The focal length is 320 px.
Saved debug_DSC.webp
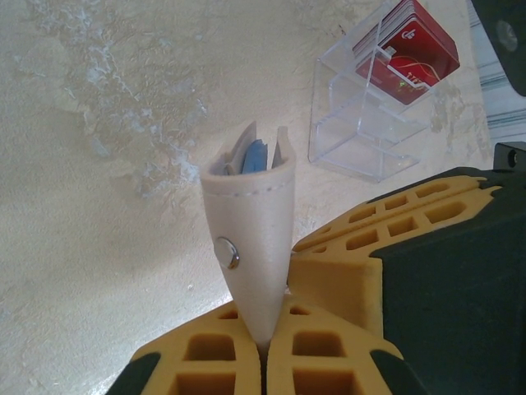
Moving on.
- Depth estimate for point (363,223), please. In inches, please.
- around 4.3 inches
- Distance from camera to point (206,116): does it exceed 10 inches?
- nope
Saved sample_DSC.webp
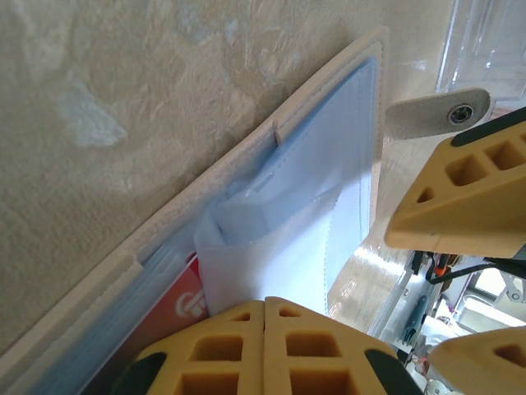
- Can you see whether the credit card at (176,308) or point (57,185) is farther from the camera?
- the credit card at (176,308)
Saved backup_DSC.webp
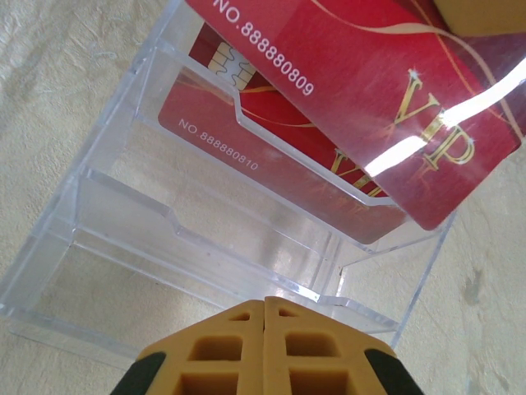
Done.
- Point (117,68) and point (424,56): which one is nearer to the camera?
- point (424,56)
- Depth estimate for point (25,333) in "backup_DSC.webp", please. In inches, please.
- around 4.1 inches
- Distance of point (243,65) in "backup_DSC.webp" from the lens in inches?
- around 3.2 inches
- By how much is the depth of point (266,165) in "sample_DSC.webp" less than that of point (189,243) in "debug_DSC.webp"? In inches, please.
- 4.6 inches
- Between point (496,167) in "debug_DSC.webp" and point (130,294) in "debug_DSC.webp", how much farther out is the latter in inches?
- around 2.1 inches
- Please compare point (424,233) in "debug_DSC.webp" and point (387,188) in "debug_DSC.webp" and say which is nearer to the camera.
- point (424,233) in "debug_DSC.webp"
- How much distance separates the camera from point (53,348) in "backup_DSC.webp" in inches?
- around 4.2 inches
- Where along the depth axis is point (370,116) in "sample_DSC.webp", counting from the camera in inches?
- around 4.7 inches
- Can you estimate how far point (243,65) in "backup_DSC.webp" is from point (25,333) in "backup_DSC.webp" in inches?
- around 4.3 inches
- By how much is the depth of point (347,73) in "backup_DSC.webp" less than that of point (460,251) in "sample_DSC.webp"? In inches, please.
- 1.7 inches
